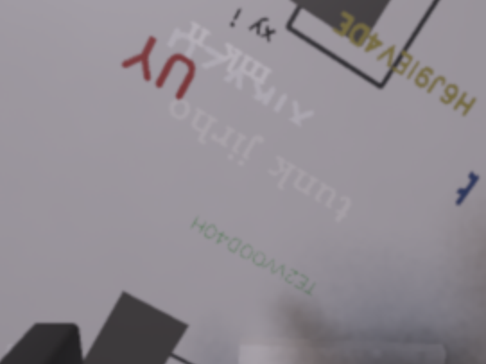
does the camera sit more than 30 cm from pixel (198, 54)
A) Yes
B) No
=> B
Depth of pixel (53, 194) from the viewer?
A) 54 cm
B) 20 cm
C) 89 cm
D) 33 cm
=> B
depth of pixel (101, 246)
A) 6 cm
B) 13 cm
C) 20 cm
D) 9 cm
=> C
